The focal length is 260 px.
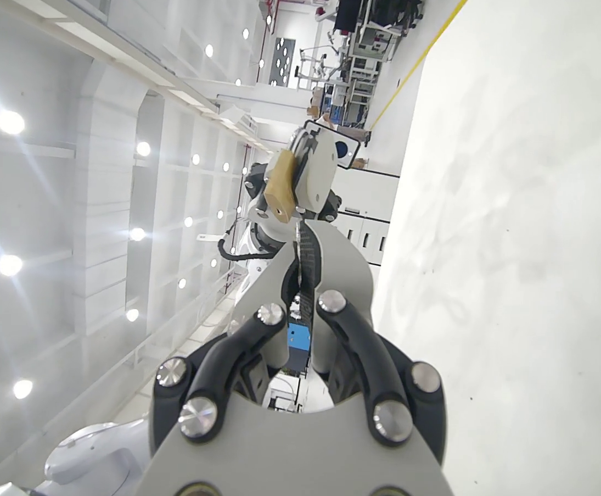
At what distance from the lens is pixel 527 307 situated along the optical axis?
17.3 centimetres

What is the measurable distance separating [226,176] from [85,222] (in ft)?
10.984

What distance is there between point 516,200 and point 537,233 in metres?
0.037

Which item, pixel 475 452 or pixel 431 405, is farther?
pixel 475 452

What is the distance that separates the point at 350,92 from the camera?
5.344 m

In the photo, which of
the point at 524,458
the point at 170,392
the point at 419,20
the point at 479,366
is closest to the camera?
the point at 170,392

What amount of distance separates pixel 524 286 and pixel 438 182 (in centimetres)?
20.8

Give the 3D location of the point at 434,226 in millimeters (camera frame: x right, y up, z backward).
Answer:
(172, 30, -340)

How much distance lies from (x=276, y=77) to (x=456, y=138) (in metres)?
6.579

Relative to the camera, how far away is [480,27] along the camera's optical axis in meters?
0.285

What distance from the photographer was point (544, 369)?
150 mm

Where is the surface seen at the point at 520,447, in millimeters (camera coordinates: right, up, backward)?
(132, -120, -154)

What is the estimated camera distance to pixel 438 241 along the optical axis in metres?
0.322

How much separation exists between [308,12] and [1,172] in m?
6.066

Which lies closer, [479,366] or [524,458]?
[524,458]

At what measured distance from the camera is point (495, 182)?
0.228m

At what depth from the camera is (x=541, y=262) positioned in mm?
167

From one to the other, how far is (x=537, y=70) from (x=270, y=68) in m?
6.776

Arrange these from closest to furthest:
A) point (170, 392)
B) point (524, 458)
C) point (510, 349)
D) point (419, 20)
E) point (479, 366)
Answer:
1. point (170, 392)
2. point (524, 458)
3. point (510, 349)
4. point (479, 366)
5. point (419, 20)

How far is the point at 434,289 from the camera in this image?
1.023 ft

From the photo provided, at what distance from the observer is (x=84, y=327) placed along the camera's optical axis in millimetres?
3379

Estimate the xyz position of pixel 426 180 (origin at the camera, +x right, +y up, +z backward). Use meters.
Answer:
(0.187, 0.101, -0.390)
